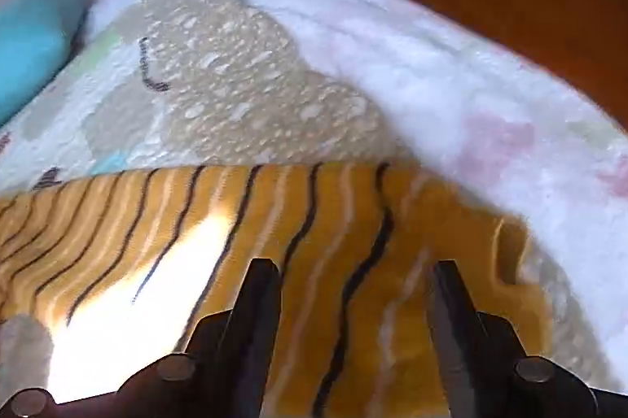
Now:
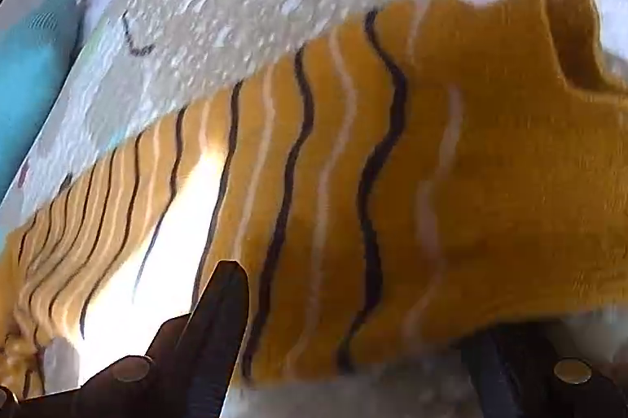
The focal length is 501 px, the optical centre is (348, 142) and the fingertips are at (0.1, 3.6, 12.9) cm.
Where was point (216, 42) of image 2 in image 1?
[234, 114]
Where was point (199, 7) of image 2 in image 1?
[222, 70]
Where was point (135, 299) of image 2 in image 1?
[129, 314]
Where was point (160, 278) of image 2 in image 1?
[152, 307]
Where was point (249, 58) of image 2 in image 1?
[265, 144]
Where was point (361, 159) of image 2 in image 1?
[348, 270]
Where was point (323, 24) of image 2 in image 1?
[334, 142]
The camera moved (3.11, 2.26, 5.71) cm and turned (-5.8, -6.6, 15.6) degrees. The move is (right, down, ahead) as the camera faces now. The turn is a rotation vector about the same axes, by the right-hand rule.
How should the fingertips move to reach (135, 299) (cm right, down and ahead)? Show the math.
Match in image 1: (129, 314)
Lens distortion: large, but it mostly cancels out here
Without the rotation = (129, 314) rotated by (5.8, 6.6, -15.6) degrees = (243, 295)
Parallax in x = 243 - 135 = 108 px
Pixels from centre = 243 - 348 = -105 px
Depth = (focal length * move right - pixels from centre * move ahead) / parallax = (501 * 3.11 - (-105) * 5.71) / 108 = (1558.11 - (-599.55)) / 108 = 2157.66 / 108 = 20.0 cm
Right of the camera: about -9.4 cm
Down from the camera: about 7.0 cm
From the fingertips = (right, down, depth) - fingertips = (-9.4, 7.0, 20.0) - (0.1, 3.6, 12.9) = (-9.5, 3.4, 7.1) cm
Between the fingers? no
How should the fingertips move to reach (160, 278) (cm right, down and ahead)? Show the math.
Match in image 1: (152, 307)
Lens distortion: large, but it mostly cancels out here
Without the rotation = (152, 307) rotated by (5.8, 6.6, -15.6) degrees = (261, 284)
Parallax in x = 261 - 160 = 101 px
Pixels from centre = 261 - 348 = -87 px
Depth = (focal length * move right - pixels from centre * move ahead) / parallax = (501 * 3.11 - (-87) * 5.71) / 101 = (1558.11 - (-496.77)) / 101 = 2054.88 / 101 = 20.3 cm
Right of the camera: about -8.3 cm
Down from the camera: about 6.0 cm
From the fingertips = (right, down, depth) - fingertips = (-8.3, 6.0, 20.3) - (0.1, 3.6, 12.9) = (-8.4, 2.4, 7.4) cm
Between the fingers? no
